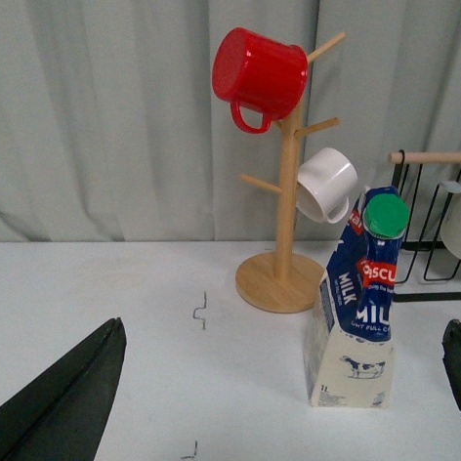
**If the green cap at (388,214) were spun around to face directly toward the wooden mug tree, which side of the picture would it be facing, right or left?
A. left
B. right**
A

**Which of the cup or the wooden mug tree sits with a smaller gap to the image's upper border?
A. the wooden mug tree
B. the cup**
B

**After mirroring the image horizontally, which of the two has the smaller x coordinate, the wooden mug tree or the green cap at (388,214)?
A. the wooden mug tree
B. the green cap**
B

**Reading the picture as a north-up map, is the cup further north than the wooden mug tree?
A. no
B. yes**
B

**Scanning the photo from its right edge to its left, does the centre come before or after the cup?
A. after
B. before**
A

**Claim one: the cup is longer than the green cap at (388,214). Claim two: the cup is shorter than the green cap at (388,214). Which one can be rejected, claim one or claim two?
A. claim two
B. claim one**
A

